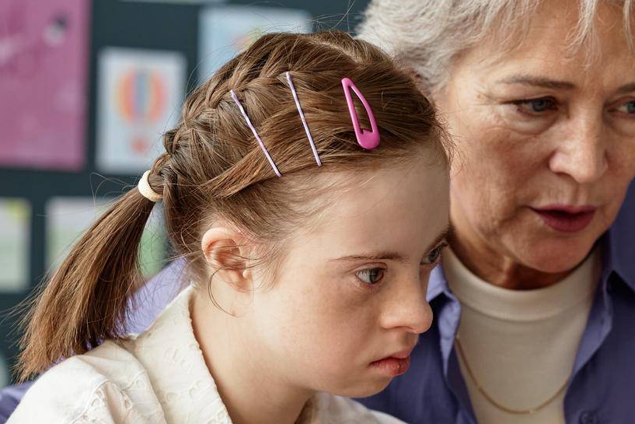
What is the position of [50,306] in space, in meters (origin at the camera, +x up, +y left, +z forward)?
(-0.08, 0.22, 1.18)

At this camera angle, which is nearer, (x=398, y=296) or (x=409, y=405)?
(x=398, y=296)

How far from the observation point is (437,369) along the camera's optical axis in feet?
4.70

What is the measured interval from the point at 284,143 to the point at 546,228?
38 centimetres

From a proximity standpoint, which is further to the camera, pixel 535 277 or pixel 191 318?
pixel 535 277

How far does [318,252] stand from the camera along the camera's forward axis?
108cm

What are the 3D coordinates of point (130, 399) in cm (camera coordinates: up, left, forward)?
(-14, 14, 107)

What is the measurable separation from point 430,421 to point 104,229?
16.5 inches

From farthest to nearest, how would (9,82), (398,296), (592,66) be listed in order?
(9,82)
(592,66)
(398,296)

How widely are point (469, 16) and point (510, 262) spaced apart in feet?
0.89

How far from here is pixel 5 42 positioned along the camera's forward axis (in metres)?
3.57

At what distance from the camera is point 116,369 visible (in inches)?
43.6

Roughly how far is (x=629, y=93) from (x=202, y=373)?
0.51 m

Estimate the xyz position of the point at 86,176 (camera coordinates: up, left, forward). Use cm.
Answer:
(9, 58, 366)

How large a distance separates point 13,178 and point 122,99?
0.34m

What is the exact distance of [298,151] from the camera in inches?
43.5

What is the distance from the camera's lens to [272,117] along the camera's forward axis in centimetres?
113

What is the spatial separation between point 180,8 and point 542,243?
8.13 feet

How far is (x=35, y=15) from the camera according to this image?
360cm

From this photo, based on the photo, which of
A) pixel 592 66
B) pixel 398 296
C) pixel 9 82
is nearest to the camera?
pixel 398 296

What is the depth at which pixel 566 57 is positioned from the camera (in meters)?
1.33

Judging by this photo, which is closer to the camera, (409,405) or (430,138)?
(430,138)

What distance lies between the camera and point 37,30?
3.60 metres
